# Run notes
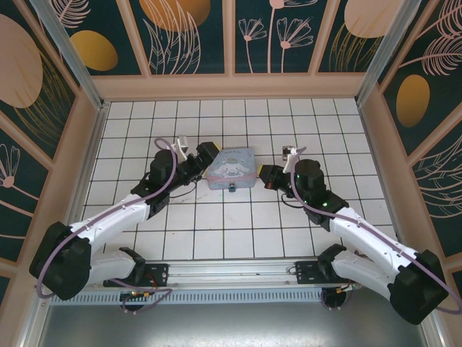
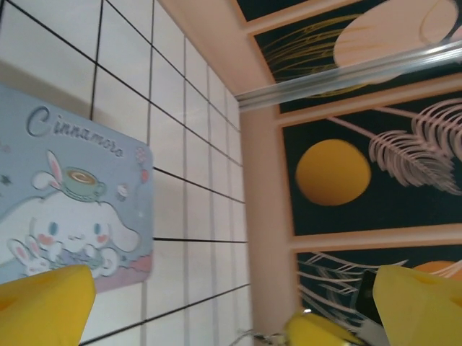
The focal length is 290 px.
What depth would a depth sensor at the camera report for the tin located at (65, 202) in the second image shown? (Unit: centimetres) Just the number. 19.0
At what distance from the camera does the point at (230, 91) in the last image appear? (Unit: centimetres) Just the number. 80.0
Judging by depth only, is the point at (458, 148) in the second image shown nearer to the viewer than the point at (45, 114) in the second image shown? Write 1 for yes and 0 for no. 0
